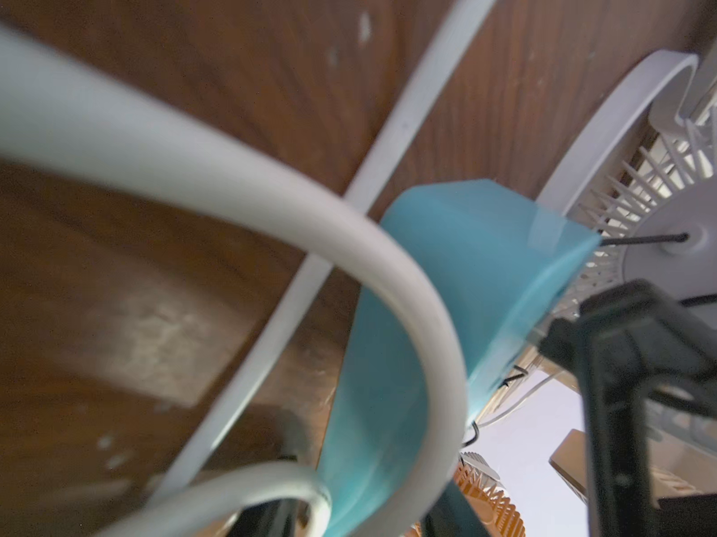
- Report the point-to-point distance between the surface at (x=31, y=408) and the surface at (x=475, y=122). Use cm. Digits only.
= 9
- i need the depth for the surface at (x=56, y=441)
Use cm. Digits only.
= 4
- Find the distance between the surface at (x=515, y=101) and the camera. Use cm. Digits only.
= 7
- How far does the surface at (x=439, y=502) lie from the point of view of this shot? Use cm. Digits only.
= 7
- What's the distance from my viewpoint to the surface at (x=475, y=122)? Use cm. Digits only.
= 7
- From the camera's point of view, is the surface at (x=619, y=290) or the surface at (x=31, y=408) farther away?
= surface at (x=619, y=290)
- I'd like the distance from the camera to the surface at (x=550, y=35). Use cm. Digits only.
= 7
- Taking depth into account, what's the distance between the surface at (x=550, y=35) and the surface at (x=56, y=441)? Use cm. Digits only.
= 12
